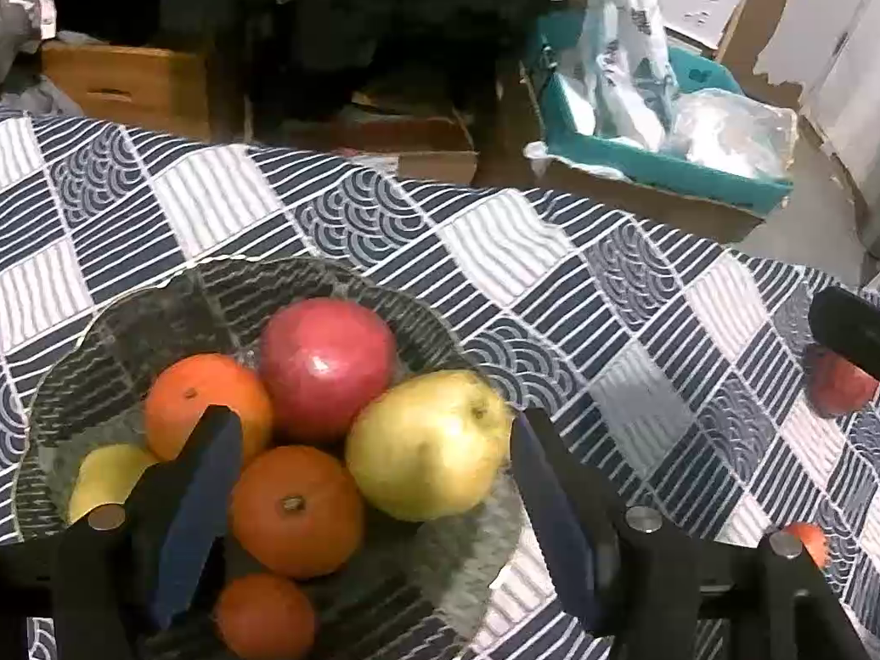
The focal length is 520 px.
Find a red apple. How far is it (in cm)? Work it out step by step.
Position in the image: (326, 356)
Opposite edges: (327, 298), (327, 442)
Size in the image = 442 - 298 = 144 px
Physical size ≈ 7.0 cm
Depth = focal length × physical size / size in the image = 520 × 7.0 / 144 = 25.3 cm
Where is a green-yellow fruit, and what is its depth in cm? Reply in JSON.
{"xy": [425, 451], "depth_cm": 19.8}
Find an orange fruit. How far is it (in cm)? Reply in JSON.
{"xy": [298, 513], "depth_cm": 20.4}
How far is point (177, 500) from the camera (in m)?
0.080
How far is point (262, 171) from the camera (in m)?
0.364
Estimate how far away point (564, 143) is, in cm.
50.4
